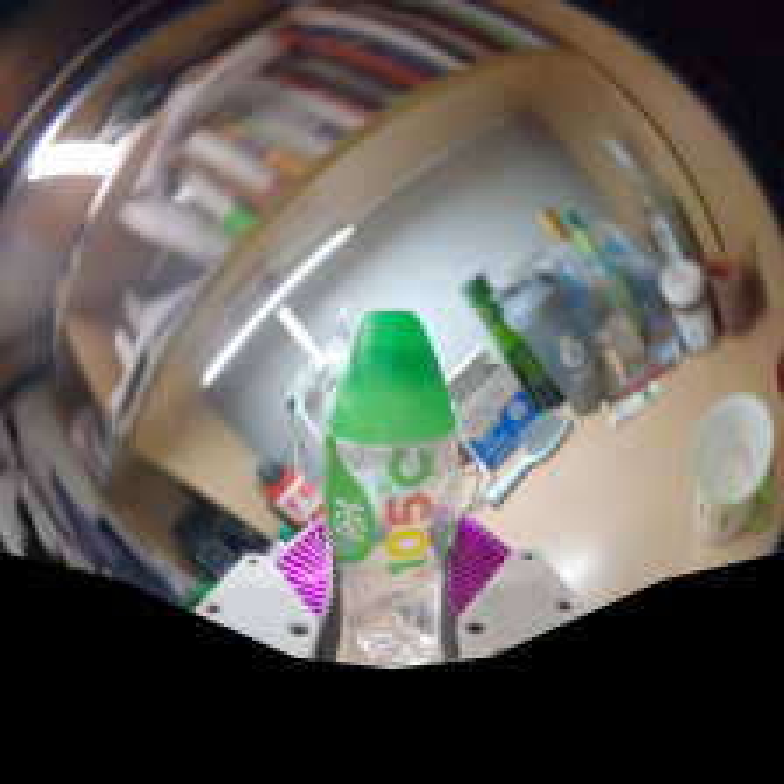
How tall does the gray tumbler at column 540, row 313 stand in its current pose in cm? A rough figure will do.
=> 20cm
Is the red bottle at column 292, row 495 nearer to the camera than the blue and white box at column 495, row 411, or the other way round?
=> the blue and white box
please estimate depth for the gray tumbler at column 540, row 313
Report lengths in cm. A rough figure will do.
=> 33cm
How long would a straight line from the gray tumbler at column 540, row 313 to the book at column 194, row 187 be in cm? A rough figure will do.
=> 50cm
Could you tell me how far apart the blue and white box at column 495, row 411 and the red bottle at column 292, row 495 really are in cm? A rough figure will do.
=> 42cm
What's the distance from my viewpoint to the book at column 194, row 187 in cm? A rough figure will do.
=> 28cm
